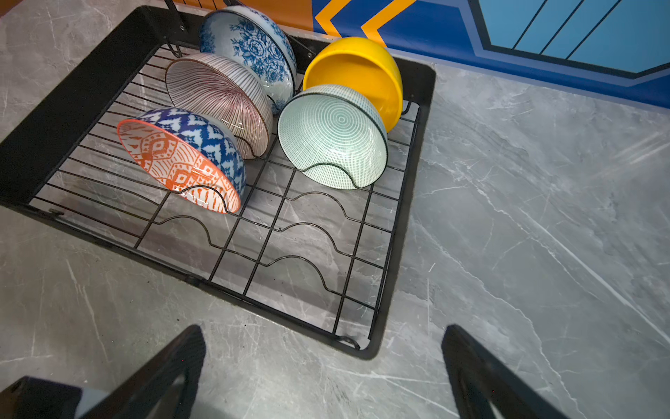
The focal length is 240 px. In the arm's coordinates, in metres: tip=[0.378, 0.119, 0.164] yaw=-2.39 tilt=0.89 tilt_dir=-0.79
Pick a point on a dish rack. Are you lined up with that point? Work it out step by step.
Dish rack: pixel (73, 105)
Where the gripper would land if it went straight down: (330, 324)
Error right in the image ≈ -0.313 m
Error up in the image ≈ 0.231 m
Image right, in the arm's axes = (cos(yaw), sin(yaw)) = (cos(-2.39), sin(-2.39)) = (-0.731, -0.683)
Image up, in the arm's axes = (-sin(yaw), cos(yaw)) = (0.683, -0.731)
Move = error right × image right + error up × image up = -0.313 × (-0.731, -0.683) + 0.231 × (0.683, -0.731) = (0.387, 0.045) m
New position = tip + move = (0.378, 0.119) + (0.387, 0.045) = (0.765, 0.164) m
Distance to move = √(0.387² + 0.045²) = 0.390 m
Lined up (within 0.02 m)? 0.390 ≥ 0.02, so no
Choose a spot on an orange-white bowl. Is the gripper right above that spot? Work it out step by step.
Orange-white bowl: pixel (173, 160)
Where the gripper would land if it went straight down: (330, 324)
Error right in the image ≈ -0.171 m
Error up in the image ≈ 0.157 m
Image right, in the arm's axes = (cos(yaw), sin(yaw)) = (cos(-2.39), sin(-2.39)) = (-0.731, -0.683)
Image up, in the arm's axes = (-sin(yaw), cos(yaw)) = (0.683, -0.731)
Move = error right × image right + error up × image up = -0.171 × (-0.731, -0.683) + 0.157 × (0.683, -0.731) = (0.232, 0.002) m
New position = tip + move = (0.378, 0.119) + (0.232, 0.002) = (0.610, 0.121) m
Distance to move = √(0.232² + 0.002²) = 0.232 m
Lined up (within 0.02 m)? 0.232 ≥ 0.02, so no
